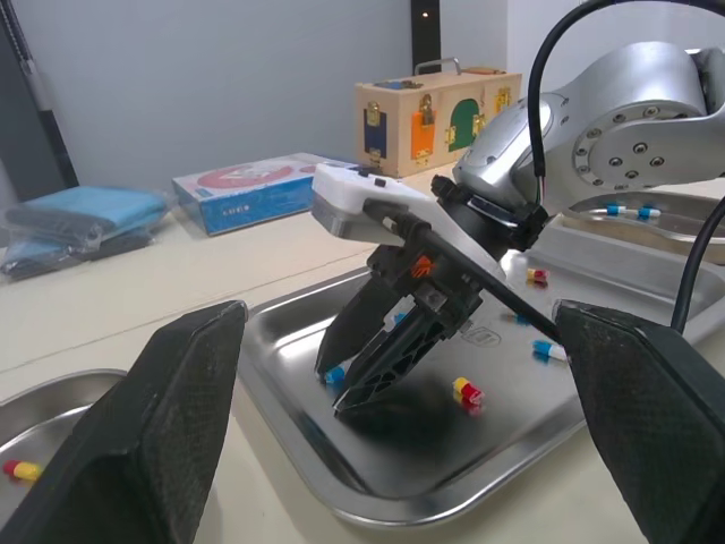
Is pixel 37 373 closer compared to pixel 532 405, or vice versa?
pixel 532 405

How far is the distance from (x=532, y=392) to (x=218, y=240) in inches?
16.53

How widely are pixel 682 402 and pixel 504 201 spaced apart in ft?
0.593

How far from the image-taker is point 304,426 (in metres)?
0.237

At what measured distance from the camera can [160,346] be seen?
0.072m

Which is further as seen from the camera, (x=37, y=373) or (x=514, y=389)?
(x=37, y=373)

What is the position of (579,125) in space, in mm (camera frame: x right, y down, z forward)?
(100, -70, 207)

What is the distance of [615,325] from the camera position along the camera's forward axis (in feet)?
0.262

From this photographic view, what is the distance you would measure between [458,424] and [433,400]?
2.2 cm

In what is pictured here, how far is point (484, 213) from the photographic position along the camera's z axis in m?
0.232

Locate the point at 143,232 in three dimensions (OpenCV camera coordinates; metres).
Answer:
(-0.280, -0.052, 0.561)

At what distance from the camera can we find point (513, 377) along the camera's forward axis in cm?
25.5

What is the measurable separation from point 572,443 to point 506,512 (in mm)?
51

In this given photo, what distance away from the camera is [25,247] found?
49.6 cm

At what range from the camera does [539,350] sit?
27.1cm

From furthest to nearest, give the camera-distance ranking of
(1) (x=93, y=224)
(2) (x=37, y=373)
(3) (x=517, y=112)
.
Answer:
(1) (x=93, y=224)
(2) (x=37, y=373)
(3) (x=517, y=112)

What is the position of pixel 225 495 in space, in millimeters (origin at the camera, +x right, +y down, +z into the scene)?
(-64, 102, 204)

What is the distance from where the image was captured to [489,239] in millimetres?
233

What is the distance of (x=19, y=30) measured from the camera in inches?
29.09

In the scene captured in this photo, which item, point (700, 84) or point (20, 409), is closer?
point (700, 84)

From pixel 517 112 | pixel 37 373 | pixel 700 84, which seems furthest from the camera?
pixel 37 373

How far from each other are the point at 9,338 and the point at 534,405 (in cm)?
41.7

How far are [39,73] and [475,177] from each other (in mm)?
874
